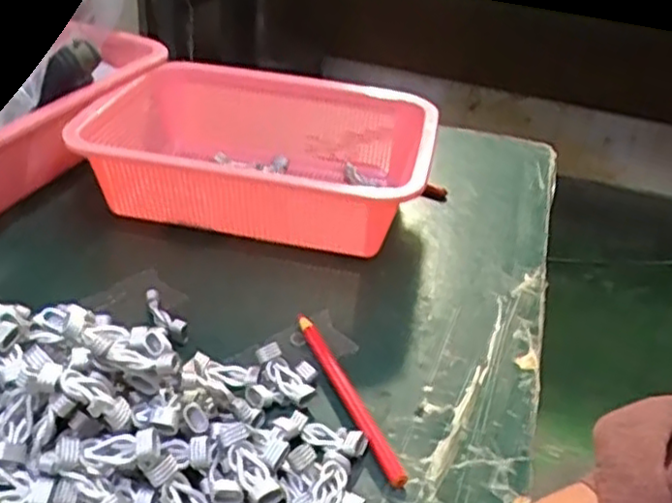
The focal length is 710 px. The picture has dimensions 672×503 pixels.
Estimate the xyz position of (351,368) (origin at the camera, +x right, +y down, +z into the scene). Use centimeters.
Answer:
(1.0, 7.1, 43.2)

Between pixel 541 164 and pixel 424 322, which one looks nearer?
pixel 424 322

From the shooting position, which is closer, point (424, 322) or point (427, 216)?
point (424, 322)

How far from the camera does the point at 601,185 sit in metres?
2.154

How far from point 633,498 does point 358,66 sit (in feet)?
6.781

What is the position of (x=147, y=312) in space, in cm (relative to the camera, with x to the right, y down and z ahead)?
(-12.2, 4.0, 45.9)

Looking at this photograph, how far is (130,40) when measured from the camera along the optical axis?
0.652 m

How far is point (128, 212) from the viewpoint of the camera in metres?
0.539

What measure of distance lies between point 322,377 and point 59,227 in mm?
253

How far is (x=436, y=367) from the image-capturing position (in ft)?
1.450

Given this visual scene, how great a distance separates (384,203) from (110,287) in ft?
0.649

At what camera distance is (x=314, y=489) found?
0.342m

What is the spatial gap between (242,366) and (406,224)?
20.4cm

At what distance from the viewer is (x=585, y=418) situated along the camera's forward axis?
1.472 metres

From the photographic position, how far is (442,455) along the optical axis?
38.1cm

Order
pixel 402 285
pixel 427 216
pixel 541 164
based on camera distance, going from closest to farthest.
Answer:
pixel 402 285
pixel 427 216
pixel 541 164

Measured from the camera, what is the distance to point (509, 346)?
0.465m

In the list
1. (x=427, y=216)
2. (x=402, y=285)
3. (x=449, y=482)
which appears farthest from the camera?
(x=427, y=216)

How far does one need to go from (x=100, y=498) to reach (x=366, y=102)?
411mm

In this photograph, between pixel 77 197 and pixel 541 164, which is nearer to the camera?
pixel 77 197

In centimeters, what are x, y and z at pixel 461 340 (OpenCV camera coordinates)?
(8.2, 5.9, 46.4)

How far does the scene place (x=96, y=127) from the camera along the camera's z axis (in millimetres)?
548

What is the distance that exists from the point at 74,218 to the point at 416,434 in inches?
12.52
